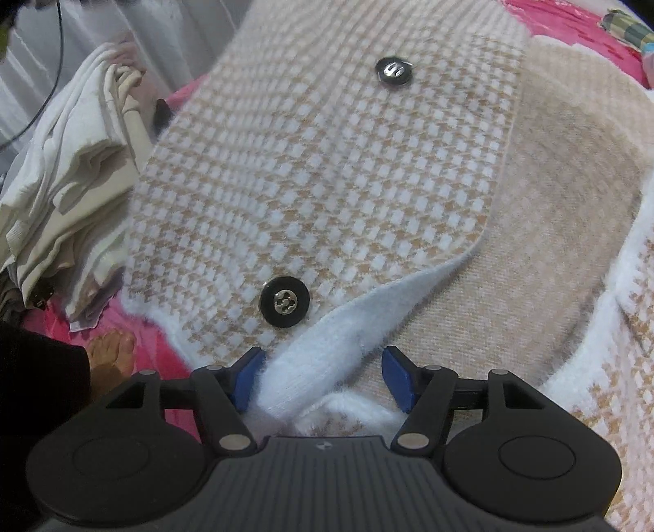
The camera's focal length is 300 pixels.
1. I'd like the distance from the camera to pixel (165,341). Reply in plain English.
210 millimeters or so.
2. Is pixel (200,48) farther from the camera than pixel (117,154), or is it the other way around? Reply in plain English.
That would be pixel (200,48).
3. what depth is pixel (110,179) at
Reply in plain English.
Roughly 200 millimeters from the viewpoint.
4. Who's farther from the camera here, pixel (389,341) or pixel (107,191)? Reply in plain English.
pixel (107,191)
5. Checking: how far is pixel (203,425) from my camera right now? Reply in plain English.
Looks like 62 millimeters.
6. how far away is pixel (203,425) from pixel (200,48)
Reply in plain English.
Just about 1408 millimeters.
